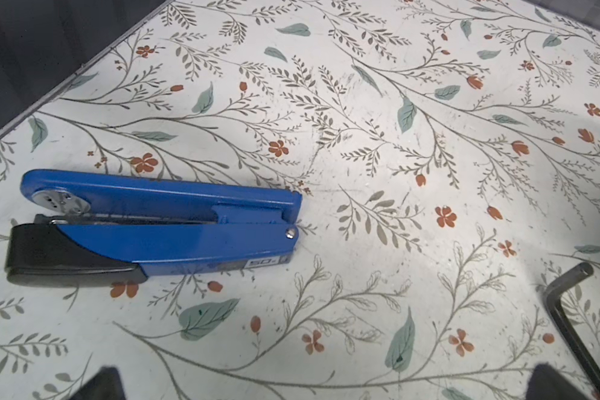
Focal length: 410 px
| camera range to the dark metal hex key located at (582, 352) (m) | 0.244 |
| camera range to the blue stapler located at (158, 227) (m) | 0.219 |
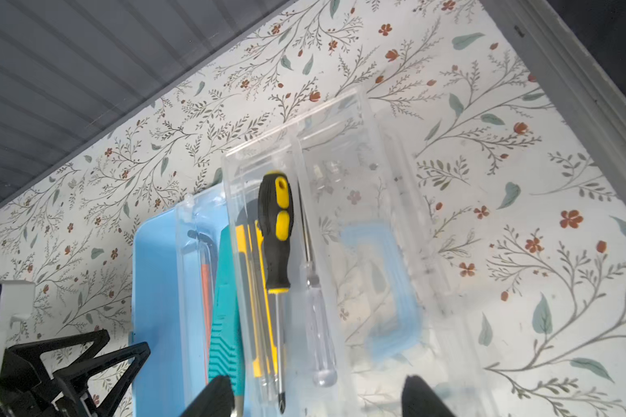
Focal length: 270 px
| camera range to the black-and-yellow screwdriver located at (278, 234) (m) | 0.236 |
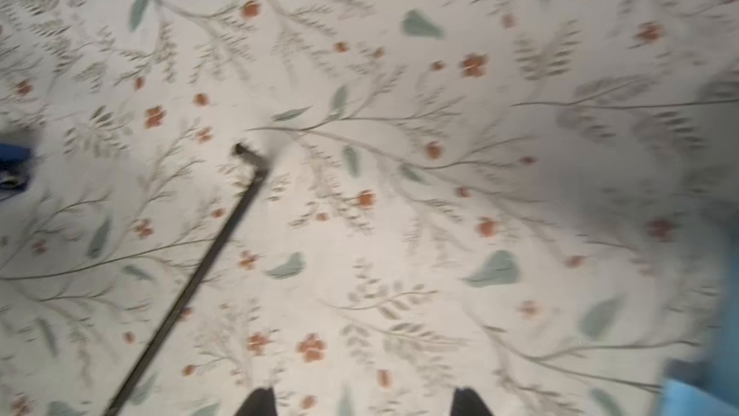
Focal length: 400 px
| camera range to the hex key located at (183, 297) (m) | 0.270 |
